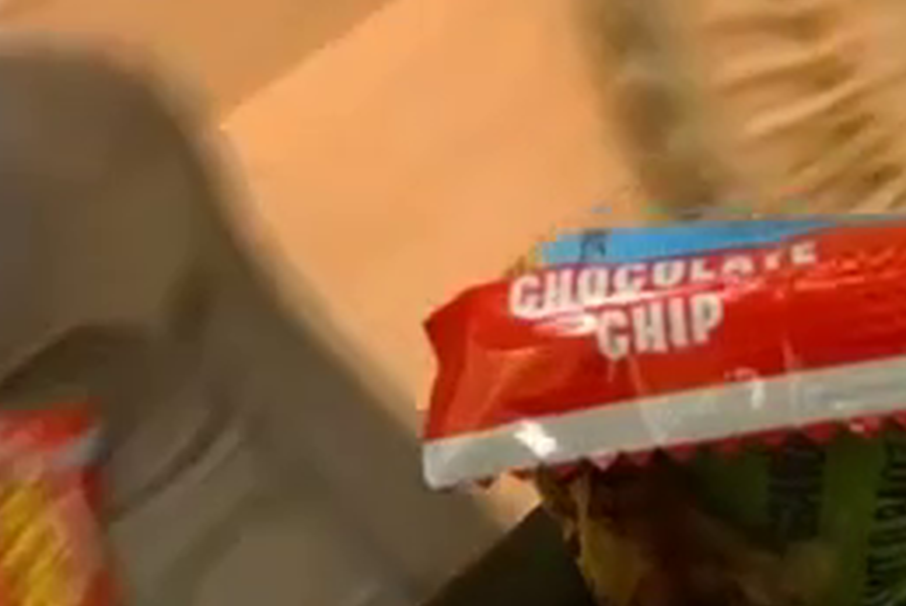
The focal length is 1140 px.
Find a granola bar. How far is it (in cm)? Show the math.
Location: (785, 331)
Edge pixels: (777, 220), (806, 429)
Apparent size = √((806 − 777)² + (429 − 220)²) = 211 px
True size ≈ 1.2 cm
Depth = focal length × true size / apparent size = 1140 × 1.2 / 211 = 6.5 cm
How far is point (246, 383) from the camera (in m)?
0.238
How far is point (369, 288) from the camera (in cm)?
26.2
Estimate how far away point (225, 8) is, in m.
0.277
